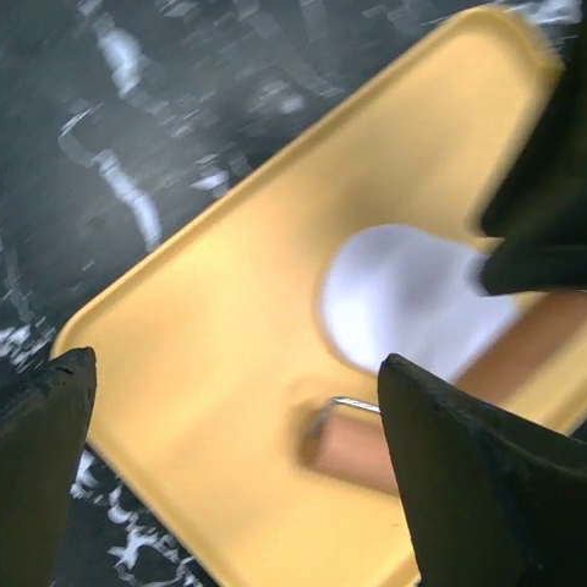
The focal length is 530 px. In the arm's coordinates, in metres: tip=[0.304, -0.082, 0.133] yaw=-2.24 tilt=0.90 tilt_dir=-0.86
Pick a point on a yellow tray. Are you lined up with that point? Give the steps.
Yellow tray: pixel (220, 366)
Going straight down, the gripper lands at: (182, 334)
Gap right in the image: about 0.019 m
Gap up in the image: about -0.017 m
Image right, in the arm's axes = (cos(yaw), sin(yaw)) = (cos(-2.24), sin(-2.24)) = (-0.620, -0.784)
Image up, in the arm's axes = (-sin(yaw), cos(yaw)) = (0.784, -0.620)
Move = gap right * image right + gap up * image up = 0.019 * (-0.620, -0.784) + (-0.017) * (0.784, -0.620) = (-0.025, -0.004) m
New position = tip + move = (0.304, -0.082) + (-0.025, -0.004) = (0.279, -0.086) m
Length of the move = sqrt((-0.025)^2 + (-0.004)^2) = 0.025 m
Lined up (within 0.02 m)? 0.025 >= 0.02, so no
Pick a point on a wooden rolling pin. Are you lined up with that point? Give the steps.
Wooden rolling pin: pixel (344, 446)
Going straight down, the gripper lands at: (182, 334)
Gap right in the image: about 0.072 m
Gap up in the image: about -0.051 m
Image right, in the arm's axes = (cos(yaw), sin(yaw)) = (cos(-2.24), sin(-2.24)) = (-0.620, -0.784)
Image up, in the arm's axes = (-sin(yaw), cos(yaw)) = (0.784, -0.620)
Move = gap right * image right + gap up * image up = 0.072 * (-0.620, -0.784) + (-0.051) * (0.784, -0.620) = (-0.085, -0.025) m
New position = tip + move = (0.304, -0.082) + (-0.085, -0.025) = (0.219, -0.107) m
Length of the move = sqrt((-0.085)^2 + (-0.025)^2) = 0.089 m
Lined up (within 0.02 m)? 0.089 >= 0.02, so no
